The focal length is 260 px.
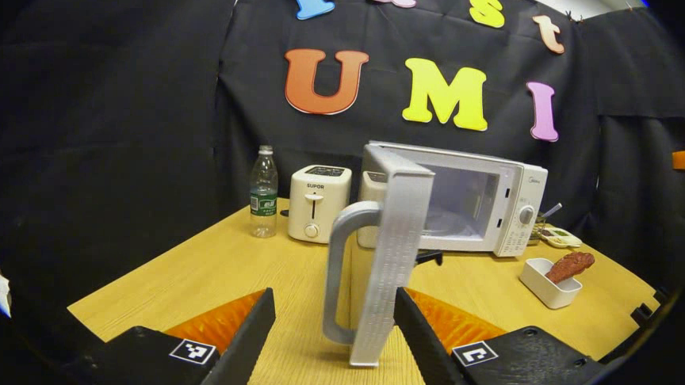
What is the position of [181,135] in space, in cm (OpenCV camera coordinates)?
(-53.0, -20.5, 69.1)

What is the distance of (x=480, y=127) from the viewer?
2.700 feet

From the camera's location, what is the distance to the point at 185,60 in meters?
0.61

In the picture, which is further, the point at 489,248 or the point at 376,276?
the point at 489,248

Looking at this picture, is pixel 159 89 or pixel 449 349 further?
pixel 159 89

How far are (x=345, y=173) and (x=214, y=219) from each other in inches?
24.76

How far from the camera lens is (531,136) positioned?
2.559ft

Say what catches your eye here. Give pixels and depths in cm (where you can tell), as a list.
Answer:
- white microwave (488, 211): 47.9 cm
- white toaster (318, 203): 49.9 cm
- water bottle (263, 193)

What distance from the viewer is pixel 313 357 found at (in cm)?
21.9

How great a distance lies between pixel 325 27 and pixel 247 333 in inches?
40.71

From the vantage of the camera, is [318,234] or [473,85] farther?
[473,85]

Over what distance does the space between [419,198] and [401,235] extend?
2.9cm

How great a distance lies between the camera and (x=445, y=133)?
2.742 ft

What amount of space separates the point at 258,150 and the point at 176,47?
0.52 meters

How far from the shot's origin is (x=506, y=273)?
418mm

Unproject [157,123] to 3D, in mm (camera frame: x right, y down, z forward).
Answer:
(-570, -235, 599)

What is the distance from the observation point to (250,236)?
51.9 cm

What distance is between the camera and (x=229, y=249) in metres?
0.45
